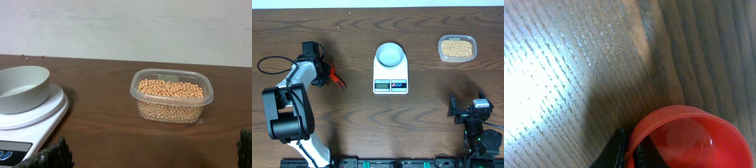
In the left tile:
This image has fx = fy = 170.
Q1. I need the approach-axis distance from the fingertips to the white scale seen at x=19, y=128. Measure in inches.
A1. The white scale seen at x=19, y=128 is 6.4 in ahead.

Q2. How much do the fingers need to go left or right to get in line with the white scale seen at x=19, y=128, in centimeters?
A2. Roughly 22.4 cm to the left for the white scale seen at x=19, y=128.

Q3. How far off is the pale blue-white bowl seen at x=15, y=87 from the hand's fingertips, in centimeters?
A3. About 38.4 cm from the pale blue-white bowl seen at x=15, y=87.

